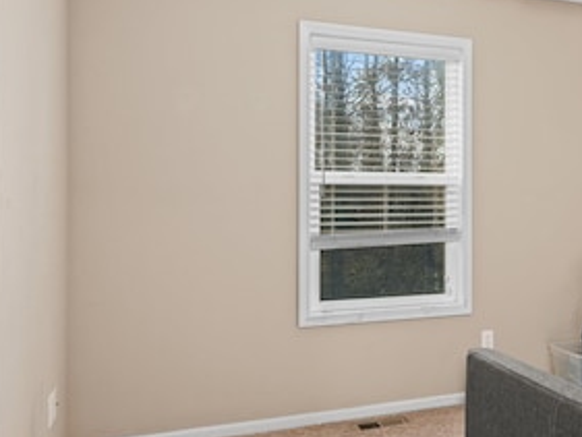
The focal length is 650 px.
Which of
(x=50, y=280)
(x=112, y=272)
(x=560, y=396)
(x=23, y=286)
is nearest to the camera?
(x=560, y=396)

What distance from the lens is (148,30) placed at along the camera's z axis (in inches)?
131

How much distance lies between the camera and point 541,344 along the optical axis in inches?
152

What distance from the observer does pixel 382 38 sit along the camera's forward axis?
3624mm

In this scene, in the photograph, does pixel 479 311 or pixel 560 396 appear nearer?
pixel 560 396

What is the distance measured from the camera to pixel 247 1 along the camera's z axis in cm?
344

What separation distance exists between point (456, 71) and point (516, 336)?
165 centimetres

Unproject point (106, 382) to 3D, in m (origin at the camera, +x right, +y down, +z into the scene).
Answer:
(-0.86, 0.79, 3.30)

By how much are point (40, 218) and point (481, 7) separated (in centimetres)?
269

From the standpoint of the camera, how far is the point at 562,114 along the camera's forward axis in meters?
3.91

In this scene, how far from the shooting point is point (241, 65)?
3.43 meters

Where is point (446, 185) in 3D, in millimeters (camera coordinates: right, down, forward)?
(931, -197, 3785)

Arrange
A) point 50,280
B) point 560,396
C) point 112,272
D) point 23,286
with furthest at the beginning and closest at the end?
point 112,272, point 50,280, point 23,286, point 560,396

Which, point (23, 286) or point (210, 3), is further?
point (210, 3)

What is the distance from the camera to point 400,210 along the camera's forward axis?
375cm

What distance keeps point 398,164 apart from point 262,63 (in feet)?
3.13

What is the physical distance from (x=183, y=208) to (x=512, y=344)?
6.86 feet

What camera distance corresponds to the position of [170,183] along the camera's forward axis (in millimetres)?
3372

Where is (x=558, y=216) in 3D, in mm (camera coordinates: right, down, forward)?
(1681, -13, 3897)

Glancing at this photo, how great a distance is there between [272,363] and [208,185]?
99 cm

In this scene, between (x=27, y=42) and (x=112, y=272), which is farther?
(x=112, y=272)

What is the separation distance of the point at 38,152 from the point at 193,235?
99 cm

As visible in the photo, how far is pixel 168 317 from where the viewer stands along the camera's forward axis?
337 cm
